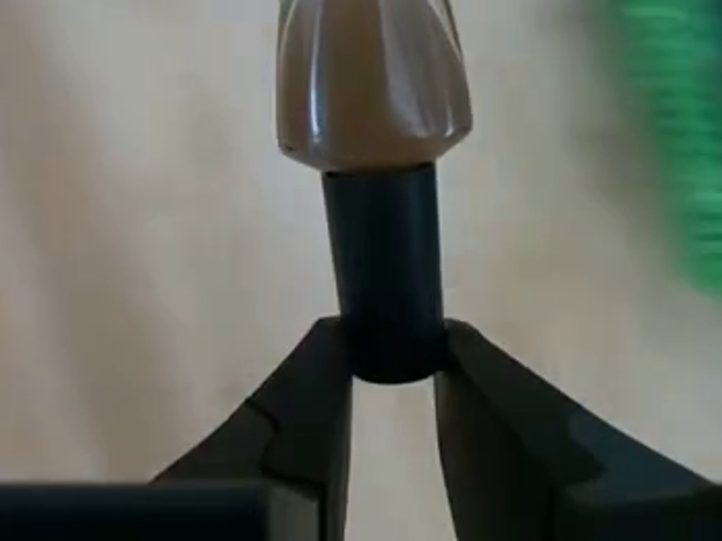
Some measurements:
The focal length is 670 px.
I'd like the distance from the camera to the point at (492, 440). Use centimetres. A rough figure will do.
8cm

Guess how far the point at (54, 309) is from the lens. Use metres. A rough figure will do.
0.23m

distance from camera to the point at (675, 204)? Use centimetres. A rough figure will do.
27cm

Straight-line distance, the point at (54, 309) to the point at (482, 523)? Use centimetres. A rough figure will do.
20cm

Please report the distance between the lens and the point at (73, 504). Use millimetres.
35mm

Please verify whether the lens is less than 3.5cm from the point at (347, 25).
Nope

